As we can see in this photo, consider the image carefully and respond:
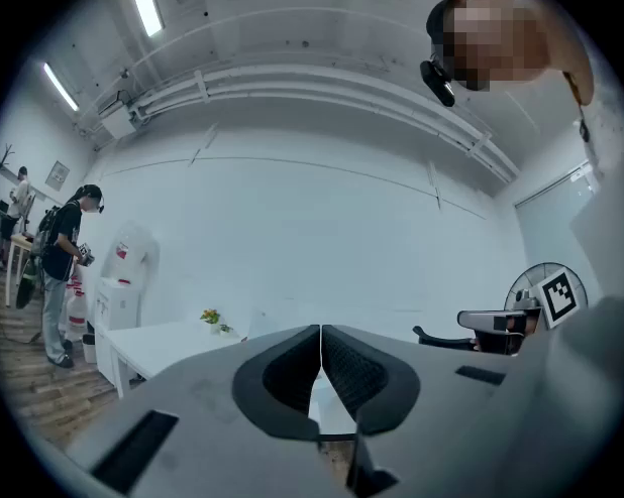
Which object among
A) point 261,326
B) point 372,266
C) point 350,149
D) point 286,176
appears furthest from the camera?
point 350,149

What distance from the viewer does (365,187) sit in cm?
118.9

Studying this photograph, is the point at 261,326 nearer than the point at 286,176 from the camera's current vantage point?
Yes

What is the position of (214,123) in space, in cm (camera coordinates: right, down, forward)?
(-113.1, -145.4, 129.3)

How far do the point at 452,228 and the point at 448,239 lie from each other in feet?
0.540

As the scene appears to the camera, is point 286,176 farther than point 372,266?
Yes

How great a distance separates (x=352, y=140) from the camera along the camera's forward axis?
4.455 feet

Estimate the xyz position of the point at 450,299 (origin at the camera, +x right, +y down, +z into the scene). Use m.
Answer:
(1.160, 0.426, 0.966)

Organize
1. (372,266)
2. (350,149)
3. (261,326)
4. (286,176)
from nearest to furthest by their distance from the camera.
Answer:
1. (261,326)
2. (372,266)
3. (286,176)
4. (350,149)

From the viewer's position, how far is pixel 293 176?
1.167 m

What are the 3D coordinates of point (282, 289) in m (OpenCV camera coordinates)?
(-0.188, 0.258, 0.932)

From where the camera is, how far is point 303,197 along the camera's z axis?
112.2 cm

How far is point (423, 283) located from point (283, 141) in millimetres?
1754

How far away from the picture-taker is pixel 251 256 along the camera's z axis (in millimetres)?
978

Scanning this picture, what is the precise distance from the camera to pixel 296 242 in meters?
1.022

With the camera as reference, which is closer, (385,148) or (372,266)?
(372,266)

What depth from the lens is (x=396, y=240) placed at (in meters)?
1.075

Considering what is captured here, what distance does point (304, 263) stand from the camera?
98.7 cm

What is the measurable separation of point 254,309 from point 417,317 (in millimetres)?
1134

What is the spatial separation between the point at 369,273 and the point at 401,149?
1.498 metres

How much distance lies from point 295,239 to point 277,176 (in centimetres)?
56.5

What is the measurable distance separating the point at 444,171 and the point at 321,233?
5.844 ft

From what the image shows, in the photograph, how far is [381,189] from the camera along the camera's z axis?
1.198 meters
